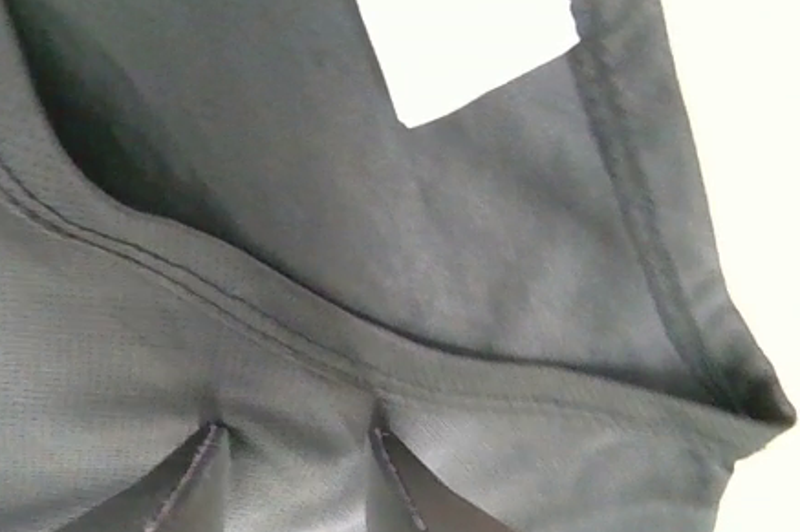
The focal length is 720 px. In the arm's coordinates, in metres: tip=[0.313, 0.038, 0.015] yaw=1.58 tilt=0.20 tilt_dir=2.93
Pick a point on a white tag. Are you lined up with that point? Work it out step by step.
White tag: pixel (462, 0)
Going straight down, the gripper lands at: (291, 447)
Error right in the picture ~ 0.024 m
Error up in the picture ~ 0.085 m
Picture right, in the arm's axes = (cos(yaw), sin(yaw)) = (cos(1.58), sin(1.58)) = (-0.009, 1.000)
Picture up, in the arm's axes = (-sin(yaw), cos(yaw)) = (-1.000, -0.009)
Move = error right * picture right + error up * picture up = 0.024 * (-0.009, 1.000) + 0.085 * (-1.000, -0.009) = (-0.085, 0.023) m
Target = tip + move = (0.313, 0.038) + (-0.085, 0.023) = (0.228, 0.061) m
Length of the move = sqrt((-0.085)**2 + 0.023**2) = 0.088 m
Lined up (within 0.02 m)? 0.088 >= 0.02, so no
